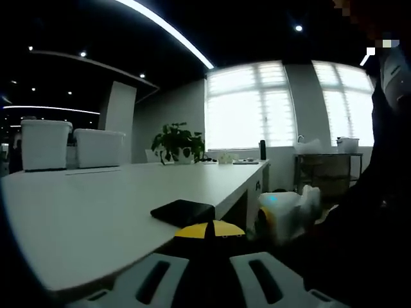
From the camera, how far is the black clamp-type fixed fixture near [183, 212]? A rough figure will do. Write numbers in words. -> eleven centimetres
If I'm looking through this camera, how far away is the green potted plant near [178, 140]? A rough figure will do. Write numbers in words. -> ninety-seven centimetres
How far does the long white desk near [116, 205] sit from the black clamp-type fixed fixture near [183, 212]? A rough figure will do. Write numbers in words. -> ten centimetres
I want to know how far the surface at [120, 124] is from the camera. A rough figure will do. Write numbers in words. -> two hundred fifty-eight centimetres
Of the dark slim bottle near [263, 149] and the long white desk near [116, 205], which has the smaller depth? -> the long white desk
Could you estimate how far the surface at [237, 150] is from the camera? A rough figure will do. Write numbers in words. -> two hundred thirty-seven centimetres
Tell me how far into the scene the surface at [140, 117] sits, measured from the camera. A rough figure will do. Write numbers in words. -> three hundred seventy-five centimetres
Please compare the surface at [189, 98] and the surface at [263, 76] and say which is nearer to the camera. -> the surface at [263, 76]
